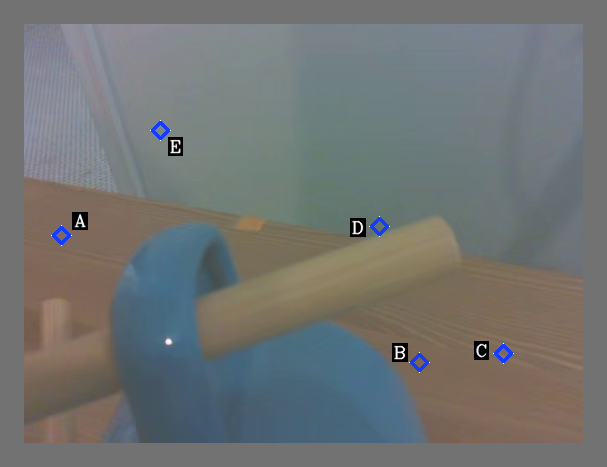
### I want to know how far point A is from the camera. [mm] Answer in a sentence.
The distance from the camera to point A is 419 millimetres.

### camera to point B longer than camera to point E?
no

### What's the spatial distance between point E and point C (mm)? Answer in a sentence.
The actual distance between point E and point C is close to 591 millimetres.

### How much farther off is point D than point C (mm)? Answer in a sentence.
Depth-wise, point D exceeds point C by 437 millimetres.

